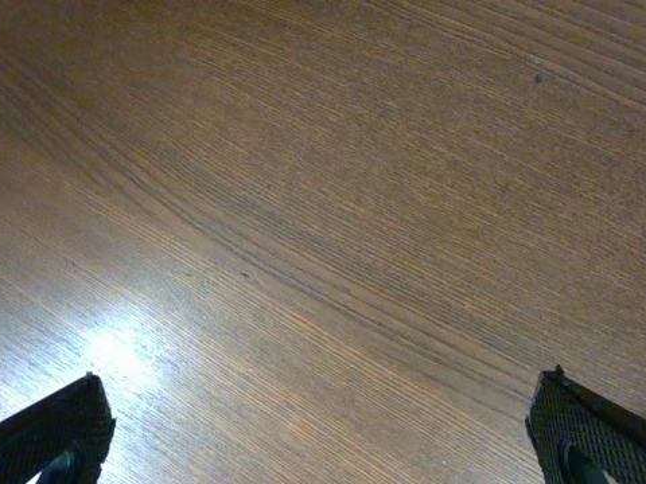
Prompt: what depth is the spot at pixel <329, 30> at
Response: Roughly 252 mm.

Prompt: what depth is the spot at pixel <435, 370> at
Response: Roughly 240 mm.

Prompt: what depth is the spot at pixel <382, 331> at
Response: Roughly 247 mm.

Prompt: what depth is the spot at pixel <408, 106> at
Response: Roughly 240 mm.

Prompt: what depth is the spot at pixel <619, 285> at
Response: Roughly 214 mm.

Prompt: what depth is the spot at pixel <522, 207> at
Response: Roughly 225 mm.

